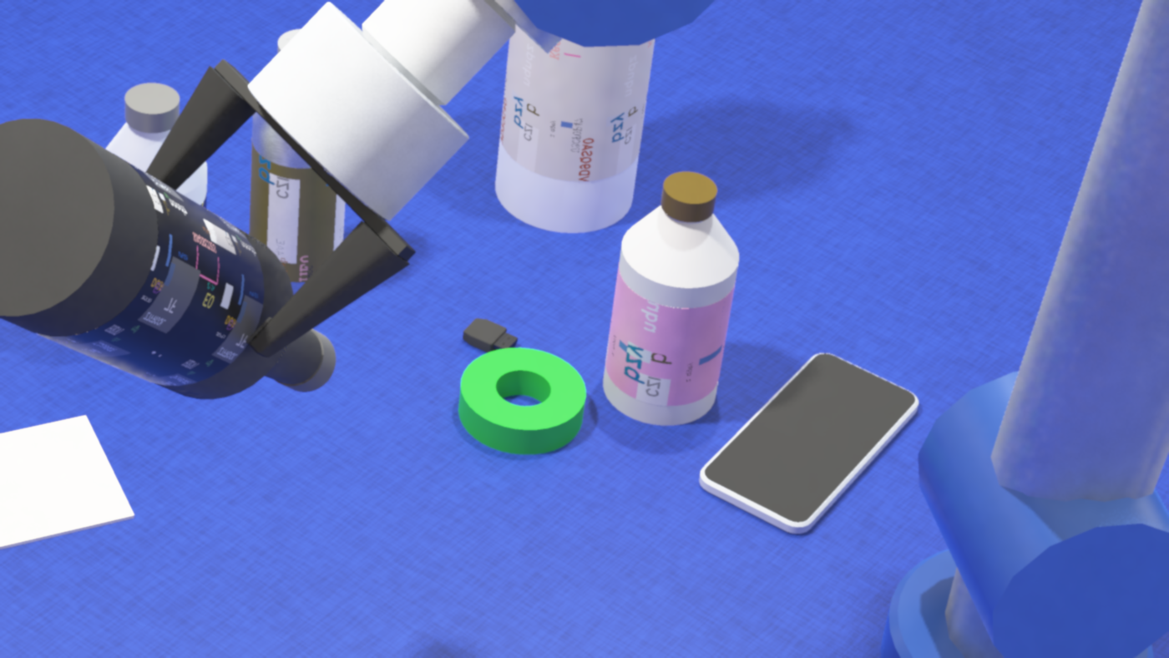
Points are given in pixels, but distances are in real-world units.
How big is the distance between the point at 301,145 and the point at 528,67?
55.1cm

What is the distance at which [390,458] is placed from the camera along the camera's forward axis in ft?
5.090

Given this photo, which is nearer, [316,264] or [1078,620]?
[1078,620]

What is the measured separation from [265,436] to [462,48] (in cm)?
46.2

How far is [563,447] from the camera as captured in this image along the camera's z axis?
1574 millimetres

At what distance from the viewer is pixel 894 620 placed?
1444 mm

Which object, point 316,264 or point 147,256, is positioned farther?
point 316,264

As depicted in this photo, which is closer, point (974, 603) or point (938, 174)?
point (974, 603)

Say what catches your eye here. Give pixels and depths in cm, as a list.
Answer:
- bottle [671, 307]: 154.2 cm
- plug [488, 336]: 163.1 cm

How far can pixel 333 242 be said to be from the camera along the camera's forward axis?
163.7 centimetres

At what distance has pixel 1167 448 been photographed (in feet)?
4.386

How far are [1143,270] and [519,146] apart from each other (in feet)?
1.798

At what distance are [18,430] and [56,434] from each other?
0.069 feet

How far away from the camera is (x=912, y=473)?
158.7 centimetres

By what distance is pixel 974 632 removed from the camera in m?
1.412

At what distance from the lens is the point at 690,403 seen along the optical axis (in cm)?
159.2

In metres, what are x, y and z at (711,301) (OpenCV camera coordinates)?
(0.071, -0.016, 1.546)

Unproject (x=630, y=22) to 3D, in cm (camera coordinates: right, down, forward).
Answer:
(1.9, -12.7, 114.8)
